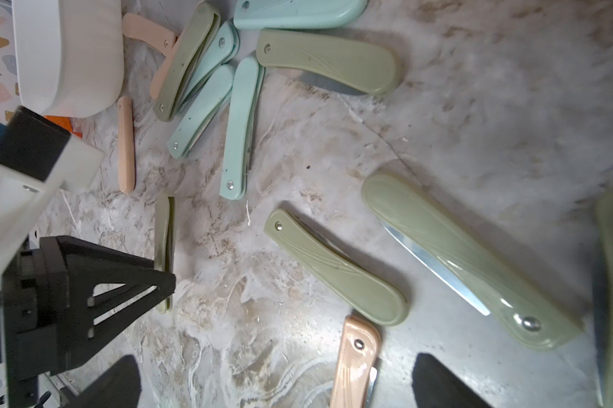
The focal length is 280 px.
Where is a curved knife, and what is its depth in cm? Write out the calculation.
Position in the image: (499, 290)
Opposite edges: (449, 285), (483, 243)
Apparent span = sqrt((483 - 449)^2 + (285 - 243)^2) = 54 px
Actual span: about 2.5 cm
Depth = focal length * actual span / apparent span = 280 * 2.5 / 54 = 13.0 cm
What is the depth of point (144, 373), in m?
0.336
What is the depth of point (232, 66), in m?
0.217
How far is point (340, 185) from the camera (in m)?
0.170
